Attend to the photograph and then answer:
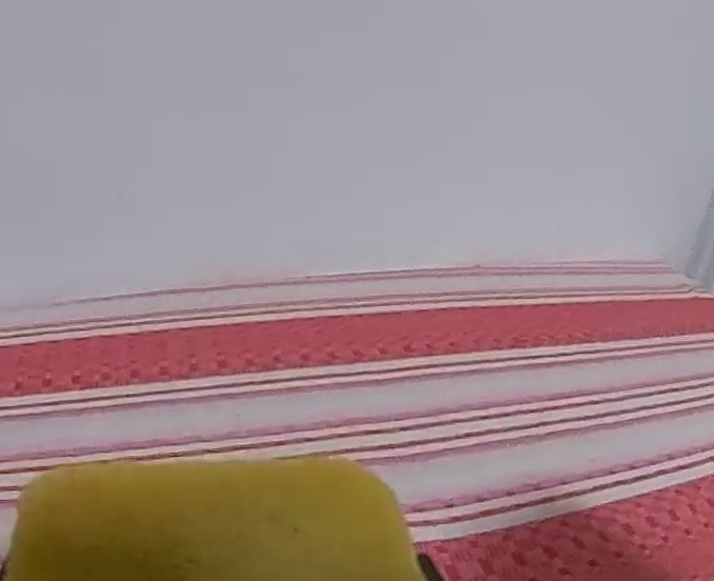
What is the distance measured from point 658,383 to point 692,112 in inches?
11.82

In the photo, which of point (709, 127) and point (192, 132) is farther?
point (709, 127)

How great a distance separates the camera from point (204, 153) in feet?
1.294

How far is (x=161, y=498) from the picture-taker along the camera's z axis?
9.4cm

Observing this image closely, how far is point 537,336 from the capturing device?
40.5 cm

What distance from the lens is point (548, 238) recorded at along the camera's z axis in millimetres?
524

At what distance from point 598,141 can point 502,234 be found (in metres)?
0.119

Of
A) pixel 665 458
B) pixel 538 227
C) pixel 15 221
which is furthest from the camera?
pixel 538 227

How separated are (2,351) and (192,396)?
0.411 feet

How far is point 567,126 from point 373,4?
0.186 metres

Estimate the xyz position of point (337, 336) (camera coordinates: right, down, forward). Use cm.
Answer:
(-1.2, 2.7, 37.7)

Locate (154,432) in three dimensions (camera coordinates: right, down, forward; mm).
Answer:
(-92, 64, 277)

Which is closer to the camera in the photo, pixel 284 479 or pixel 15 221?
pixel 284 479

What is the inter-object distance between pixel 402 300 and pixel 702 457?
0.217m

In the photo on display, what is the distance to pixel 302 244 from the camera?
1.471 ft

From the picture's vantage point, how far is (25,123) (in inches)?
13.44

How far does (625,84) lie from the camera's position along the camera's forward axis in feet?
1.600

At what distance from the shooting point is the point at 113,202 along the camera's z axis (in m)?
0.386

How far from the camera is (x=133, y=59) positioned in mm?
351

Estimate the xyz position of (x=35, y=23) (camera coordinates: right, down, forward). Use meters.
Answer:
(-0.175, -0.163, 0.318)

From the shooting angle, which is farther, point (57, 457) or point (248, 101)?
point (248, 101)

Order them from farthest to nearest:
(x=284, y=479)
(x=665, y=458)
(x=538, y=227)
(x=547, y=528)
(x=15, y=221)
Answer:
1. (x=538, y=227)
2. (x=15, y=221)
3. (x=665, y=458)
4. (x=547, y=528)
5. (x=284, y=479)

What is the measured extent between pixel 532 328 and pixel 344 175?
16.0 cm
